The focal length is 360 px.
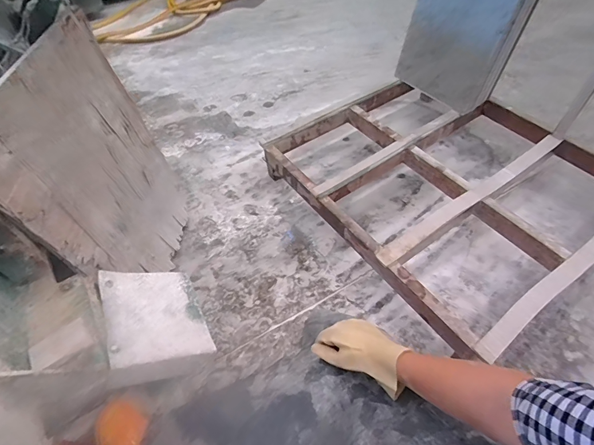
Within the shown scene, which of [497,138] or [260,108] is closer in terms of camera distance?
[497,138]

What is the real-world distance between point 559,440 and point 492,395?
0.11m

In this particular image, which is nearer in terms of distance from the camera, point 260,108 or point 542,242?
point 542,242

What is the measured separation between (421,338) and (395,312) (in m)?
0.11

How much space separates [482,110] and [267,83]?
111.7 centimetres

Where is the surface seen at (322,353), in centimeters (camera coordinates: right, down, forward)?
(4.2, 21.3, 58.5)

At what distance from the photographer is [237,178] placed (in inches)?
62.52

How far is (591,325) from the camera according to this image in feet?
3.66

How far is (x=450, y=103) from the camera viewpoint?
5.080ft

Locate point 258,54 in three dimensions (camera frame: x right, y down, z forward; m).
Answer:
(-0.234, -1.020, 2.192)

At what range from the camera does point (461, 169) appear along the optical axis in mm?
1569

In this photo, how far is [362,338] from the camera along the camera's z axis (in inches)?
21.68

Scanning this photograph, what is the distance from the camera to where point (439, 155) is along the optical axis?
1584 millimetres

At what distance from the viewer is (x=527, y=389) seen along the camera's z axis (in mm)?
344

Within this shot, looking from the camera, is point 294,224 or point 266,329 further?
point 294,224

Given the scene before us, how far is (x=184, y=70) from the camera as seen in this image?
2117 mm

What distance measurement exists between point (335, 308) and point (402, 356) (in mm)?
694

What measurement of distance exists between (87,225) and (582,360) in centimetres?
143.2

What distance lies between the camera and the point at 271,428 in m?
0.51

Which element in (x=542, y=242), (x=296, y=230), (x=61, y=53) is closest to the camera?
(x=61, y=53)

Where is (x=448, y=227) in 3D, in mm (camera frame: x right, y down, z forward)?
(531, 19, 1242)

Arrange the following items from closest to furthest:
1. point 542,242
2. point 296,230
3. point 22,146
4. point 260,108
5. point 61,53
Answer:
point 22,146 < point 61,53 < point 542,242 < point 296,230 < point 260,108

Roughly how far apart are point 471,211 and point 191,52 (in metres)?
1.86
